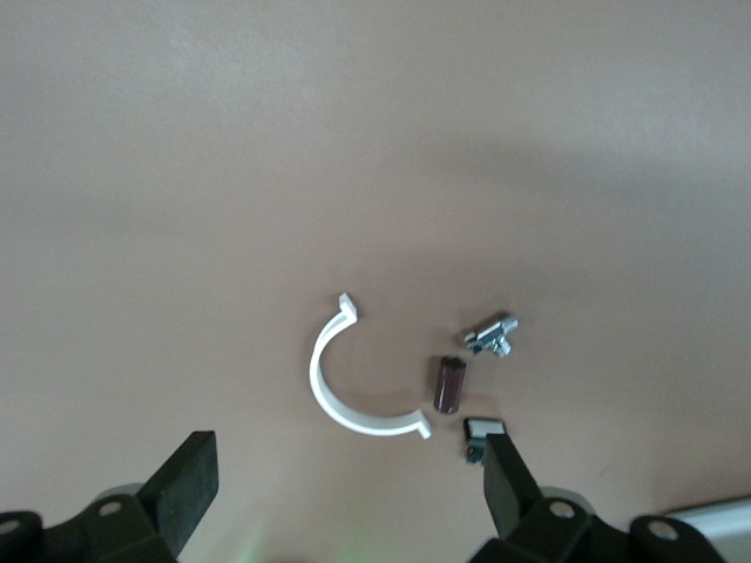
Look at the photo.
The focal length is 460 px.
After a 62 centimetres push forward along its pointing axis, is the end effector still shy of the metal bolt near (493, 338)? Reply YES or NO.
NO
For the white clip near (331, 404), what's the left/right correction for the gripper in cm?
My estimate is 4.6 centimetres left.
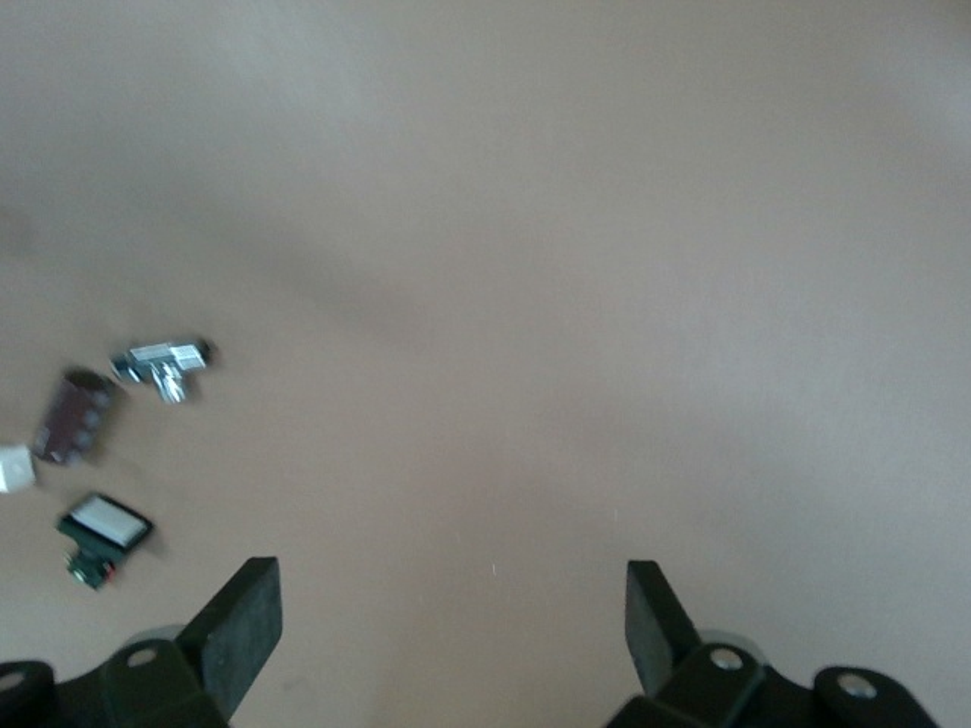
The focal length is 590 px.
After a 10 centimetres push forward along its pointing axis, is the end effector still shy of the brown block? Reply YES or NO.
YES
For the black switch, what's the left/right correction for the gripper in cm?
My estimate is 25.3 centimetres left.
